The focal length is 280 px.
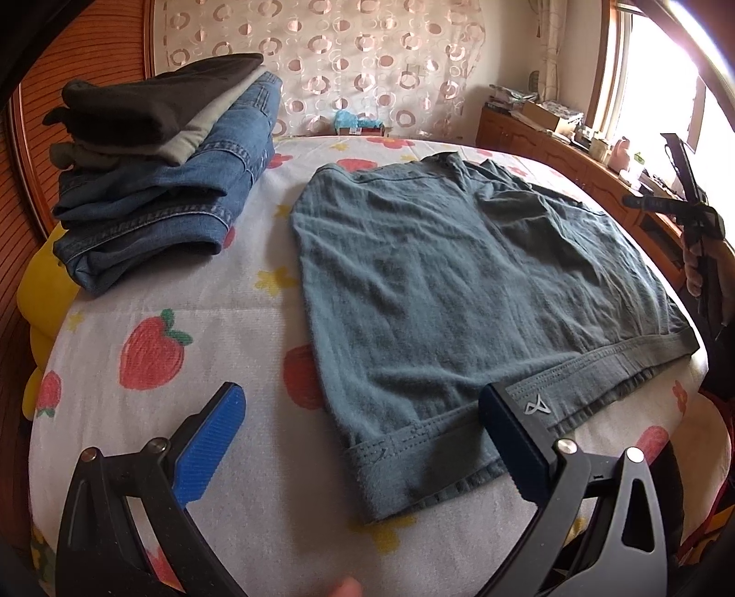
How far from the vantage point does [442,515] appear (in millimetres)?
88

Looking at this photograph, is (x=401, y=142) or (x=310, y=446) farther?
(x=401, y=142)

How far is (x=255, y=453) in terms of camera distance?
100 millimetres

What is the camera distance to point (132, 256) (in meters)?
0.141

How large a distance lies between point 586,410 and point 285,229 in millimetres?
230

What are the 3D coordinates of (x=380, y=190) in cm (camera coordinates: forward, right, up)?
(23.7, 1.7, 10.6)

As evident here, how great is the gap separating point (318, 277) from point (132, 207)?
0.463ft

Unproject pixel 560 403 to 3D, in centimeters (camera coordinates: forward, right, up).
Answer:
(11.5, 10.3, -4.8)

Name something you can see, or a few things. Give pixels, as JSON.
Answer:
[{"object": "wooden headboard", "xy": [27, 161]}]

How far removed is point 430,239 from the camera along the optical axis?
7.45 inches

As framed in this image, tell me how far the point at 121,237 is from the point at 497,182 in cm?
37.2

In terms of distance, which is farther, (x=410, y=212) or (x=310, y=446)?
(x=410, y=212)

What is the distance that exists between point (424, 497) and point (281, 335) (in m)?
0.100

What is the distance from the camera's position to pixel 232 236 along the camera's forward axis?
0.633 feet

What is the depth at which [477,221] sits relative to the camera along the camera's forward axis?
22.0 cm

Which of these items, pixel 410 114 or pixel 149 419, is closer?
pixel 149 419

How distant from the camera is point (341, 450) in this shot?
105 mm

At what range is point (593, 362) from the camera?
129 mm
